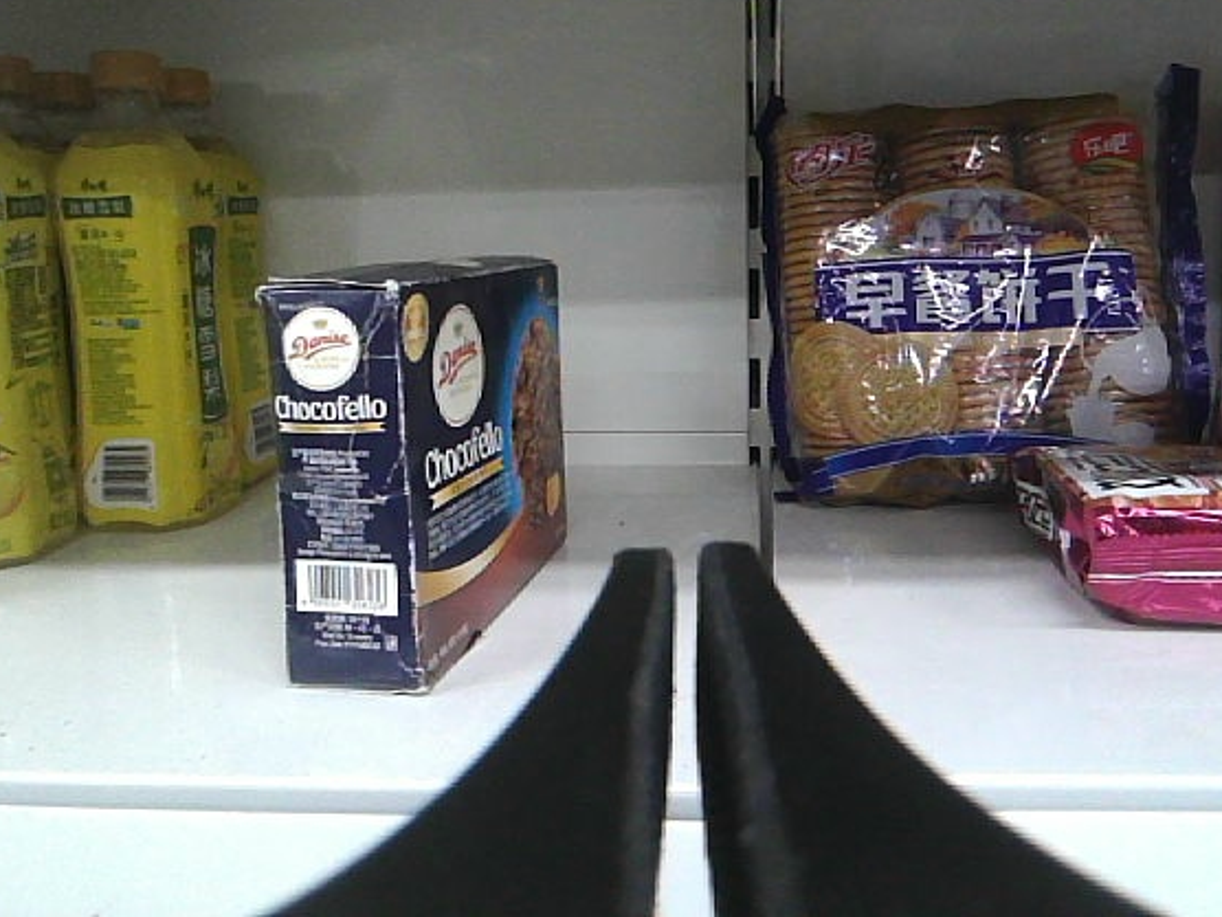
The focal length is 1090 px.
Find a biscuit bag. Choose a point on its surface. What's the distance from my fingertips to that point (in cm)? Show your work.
Where the fingertips would meet: pixel (678, 630), depth ≈ 12.0 cm
Biscuit bag: pixel (970, 313), depth ≈ 48.4 cm
Forward = object depth − fingertip depth = 48.4 − 12.0 = 36.4 cm
Right of the fingertips ≈ 13.0 cm
Down from the fingertips ≈ -5.0 cm
Total distance = √(forward² + right² + down²) = √(36.4² + 13.0² + (-5.0)²) = 39.0 cm
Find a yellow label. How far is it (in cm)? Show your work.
Location: (139, 223)
Edges: (134, 136), (165, 524)
Span in the image = √((165 − 134)² + (524 − 136)²) = 389 px
Actual span ≈ 17.3 cm
Depth = focal length × actual span / span in the image = 1090 × 17.3 / 389 = 48.5 cm
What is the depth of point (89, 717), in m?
0.313
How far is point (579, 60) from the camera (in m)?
0.576
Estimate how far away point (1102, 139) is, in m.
0.491
